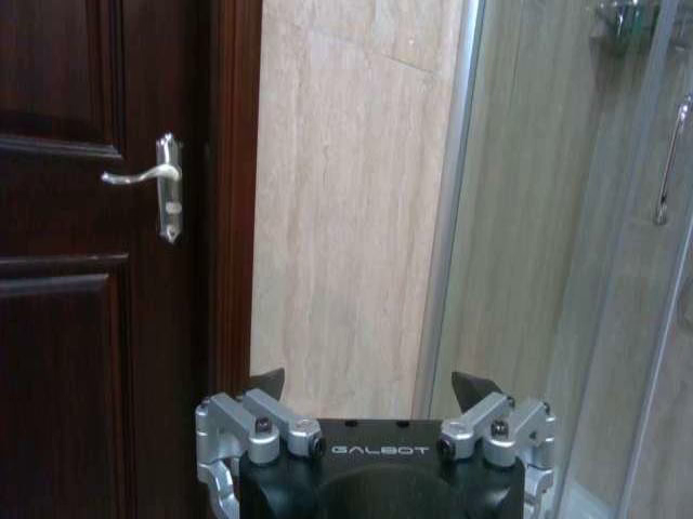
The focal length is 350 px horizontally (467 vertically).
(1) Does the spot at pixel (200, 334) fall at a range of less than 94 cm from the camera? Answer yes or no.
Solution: Yes
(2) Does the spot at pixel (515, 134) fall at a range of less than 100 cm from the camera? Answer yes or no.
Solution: Yes
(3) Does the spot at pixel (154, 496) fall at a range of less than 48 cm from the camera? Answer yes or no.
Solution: No
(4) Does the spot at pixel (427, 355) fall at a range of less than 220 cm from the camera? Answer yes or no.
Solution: Yes
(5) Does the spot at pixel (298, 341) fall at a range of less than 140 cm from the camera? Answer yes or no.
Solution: Yes
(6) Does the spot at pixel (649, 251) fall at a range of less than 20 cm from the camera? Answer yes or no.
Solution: No
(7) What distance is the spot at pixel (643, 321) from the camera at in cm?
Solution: 58.6 cm
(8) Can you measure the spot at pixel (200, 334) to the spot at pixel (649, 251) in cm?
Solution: 78.1 cm
